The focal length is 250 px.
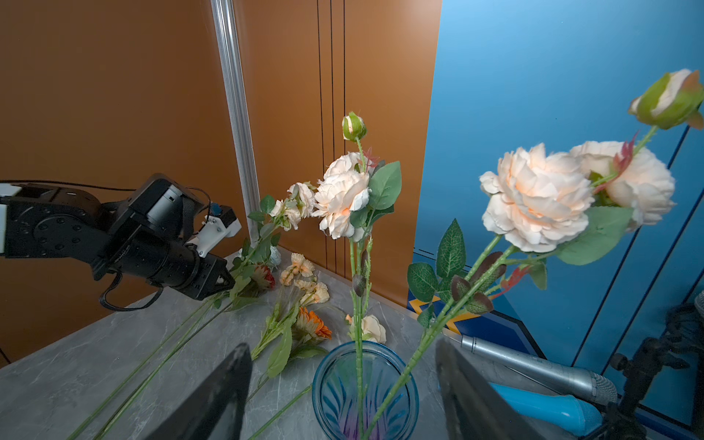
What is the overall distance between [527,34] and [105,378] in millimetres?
908

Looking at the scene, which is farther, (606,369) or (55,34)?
(55,34)

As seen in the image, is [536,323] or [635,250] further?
[536,323]

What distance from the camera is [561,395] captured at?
0.447 m

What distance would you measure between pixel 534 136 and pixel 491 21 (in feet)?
0.591

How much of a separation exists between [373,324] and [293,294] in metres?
0.250

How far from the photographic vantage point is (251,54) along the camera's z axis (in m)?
0.708

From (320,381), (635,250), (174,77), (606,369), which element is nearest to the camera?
(320,381)

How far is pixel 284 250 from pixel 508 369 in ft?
2.256

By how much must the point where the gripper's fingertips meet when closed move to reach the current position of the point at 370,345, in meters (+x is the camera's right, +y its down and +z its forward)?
(0.029, 0.087, 0.184)

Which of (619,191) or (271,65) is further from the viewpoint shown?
(271,65)

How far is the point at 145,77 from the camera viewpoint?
0.606 metres

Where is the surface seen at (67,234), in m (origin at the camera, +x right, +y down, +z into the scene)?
(-0.298, 0.020, 0.264)

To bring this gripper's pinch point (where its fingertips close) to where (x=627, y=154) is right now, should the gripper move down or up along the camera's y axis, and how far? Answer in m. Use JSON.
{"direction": "up", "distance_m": 0.089}

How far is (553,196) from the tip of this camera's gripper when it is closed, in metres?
0.160

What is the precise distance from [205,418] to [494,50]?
1.694 feet

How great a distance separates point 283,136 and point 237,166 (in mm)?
230

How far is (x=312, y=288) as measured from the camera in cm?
66.1

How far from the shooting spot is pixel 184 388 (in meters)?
0.454

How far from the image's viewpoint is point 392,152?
0.552 m

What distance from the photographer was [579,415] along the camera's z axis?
15.10 inches

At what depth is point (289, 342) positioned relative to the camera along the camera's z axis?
46.7cm

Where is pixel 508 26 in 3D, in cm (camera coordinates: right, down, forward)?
(24.8, -26.4, 37.1)

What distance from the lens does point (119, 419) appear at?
40.9cm

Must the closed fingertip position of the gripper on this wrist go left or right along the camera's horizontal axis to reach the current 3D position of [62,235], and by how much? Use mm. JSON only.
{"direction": "left", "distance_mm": 301}

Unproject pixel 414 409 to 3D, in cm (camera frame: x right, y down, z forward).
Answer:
(6.4, 16.4, 22.3)

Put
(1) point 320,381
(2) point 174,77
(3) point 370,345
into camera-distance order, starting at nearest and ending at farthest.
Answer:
(1) point 320,381 < (3) point 370,345 < (2) point 174,77
